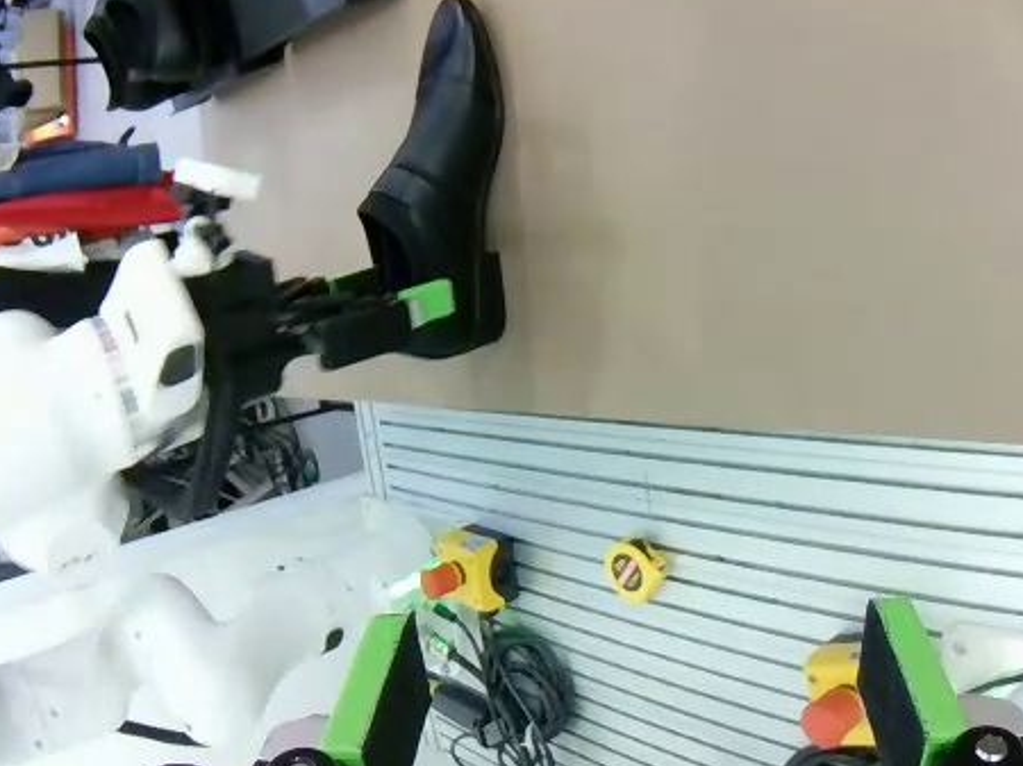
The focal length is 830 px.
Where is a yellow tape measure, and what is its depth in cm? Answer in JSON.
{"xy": [633, 564], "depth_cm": 77.9}
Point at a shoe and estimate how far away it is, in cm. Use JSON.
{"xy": [426, 212], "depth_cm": 55.0}
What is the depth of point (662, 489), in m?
0.757
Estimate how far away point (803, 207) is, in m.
0.450
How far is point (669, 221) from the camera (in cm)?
51.2
